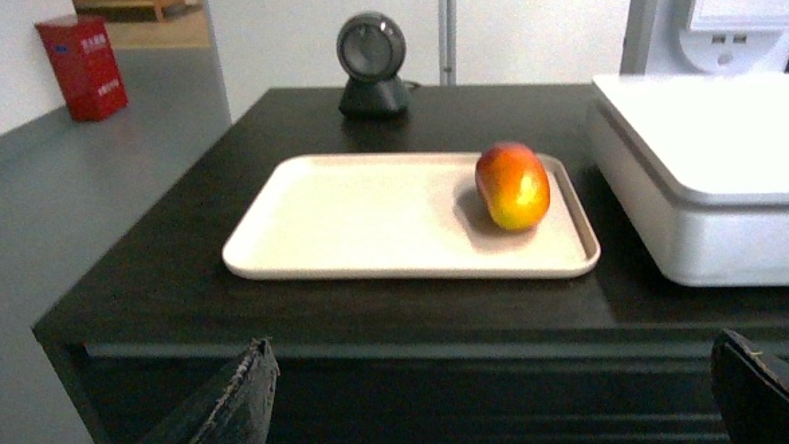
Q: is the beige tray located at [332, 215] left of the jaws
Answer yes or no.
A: Yes.
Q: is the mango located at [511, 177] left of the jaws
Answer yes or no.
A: No.
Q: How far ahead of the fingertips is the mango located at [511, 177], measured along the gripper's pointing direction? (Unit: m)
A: Around 0.342 meters forward.
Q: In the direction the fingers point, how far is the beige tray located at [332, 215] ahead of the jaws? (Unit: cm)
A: I'd say 37.1 centimeters.
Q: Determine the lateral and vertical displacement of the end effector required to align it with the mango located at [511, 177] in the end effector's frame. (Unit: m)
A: Move the gripper 0.052 meters right and 0.122 meters down.
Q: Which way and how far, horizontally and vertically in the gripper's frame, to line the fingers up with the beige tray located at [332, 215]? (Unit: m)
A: Move 0.109 meters left and 0.173 meters down.
